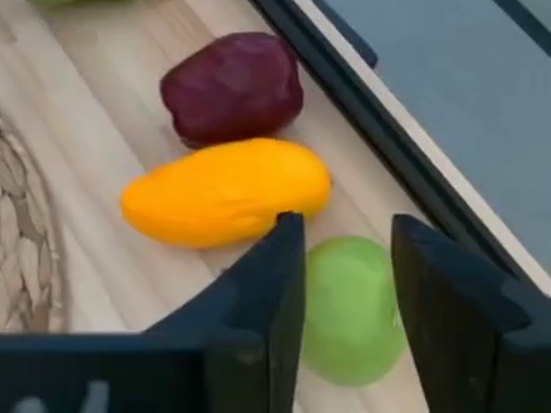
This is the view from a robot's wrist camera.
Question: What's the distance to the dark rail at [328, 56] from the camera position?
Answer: about 33.4 cm

